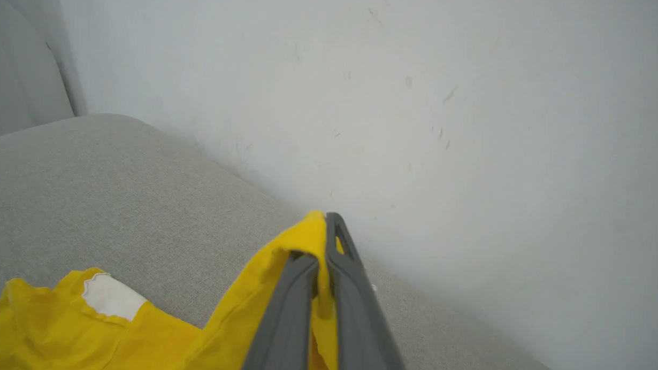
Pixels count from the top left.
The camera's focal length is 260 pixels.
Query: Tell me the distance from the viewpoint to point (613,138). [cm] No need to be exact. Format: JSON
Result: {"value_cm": 32}
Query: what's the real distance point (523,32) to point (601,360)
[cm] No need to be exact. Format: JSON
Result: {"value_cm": 59}
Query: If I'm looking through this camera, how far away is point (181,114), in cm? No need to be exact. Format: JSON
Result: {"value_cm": 70}
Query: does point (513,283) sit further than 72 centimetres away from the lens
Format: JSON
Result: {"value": false}
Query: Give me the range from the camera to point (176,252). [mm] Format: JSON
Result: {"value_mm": 334}
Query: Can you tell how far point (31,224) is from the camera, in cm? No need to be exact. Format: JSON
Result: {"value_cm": 30}
